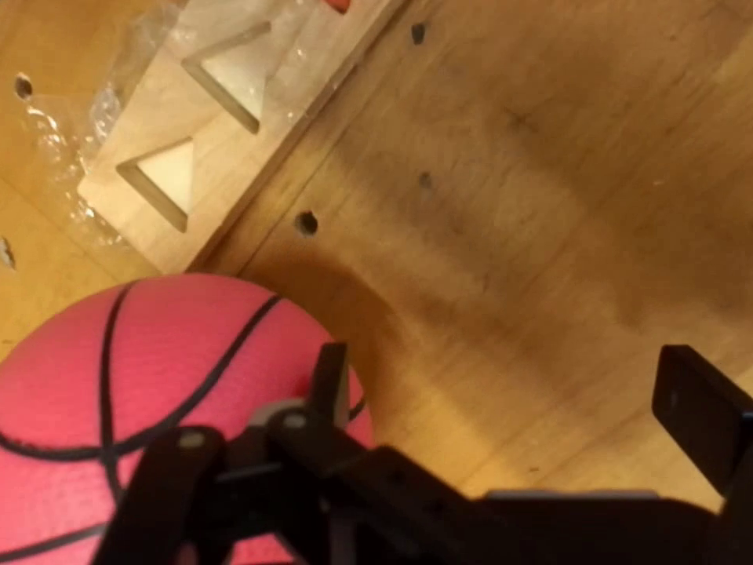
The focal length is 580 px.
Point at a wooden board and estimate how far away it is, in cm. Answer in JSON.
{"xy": [205, 150], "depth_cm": 20.0}
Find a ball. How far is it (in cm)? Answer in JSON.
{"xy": [158, 352], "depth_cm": 15.3}
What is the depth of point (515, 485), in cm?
22.1
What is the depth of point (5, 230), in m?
0.257
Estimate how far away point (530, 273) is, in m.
0.197
